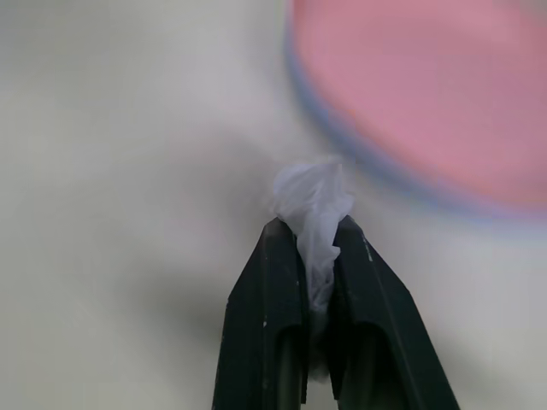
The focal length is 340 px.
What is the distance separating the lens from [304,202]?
0.254 ft

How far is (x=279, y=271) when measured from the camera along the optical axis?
0.205ft

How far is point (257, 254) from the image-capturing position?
0.069 meters

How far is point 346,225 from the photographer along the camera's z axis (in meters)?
0.072

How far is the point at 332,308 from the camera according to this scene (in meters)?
0.064

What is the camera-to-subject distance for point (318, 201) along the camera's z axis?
0.252 feet

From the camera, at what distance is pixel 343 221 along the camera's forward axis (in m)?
0.073

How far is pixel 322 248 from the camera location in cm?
6.6

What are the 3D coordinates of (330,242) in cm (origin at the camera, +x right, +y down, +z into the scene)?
(1.2, 0.7, 6.7)

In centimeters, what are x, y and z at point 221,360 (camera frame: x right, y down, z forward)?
(-0.8, 2.6, 5.5)

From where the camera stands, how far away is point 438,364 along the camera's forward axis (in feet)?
0.179

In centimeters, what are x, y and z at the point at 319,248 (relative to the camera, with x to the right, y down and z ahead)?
(1.0, 0.9, 6.6)
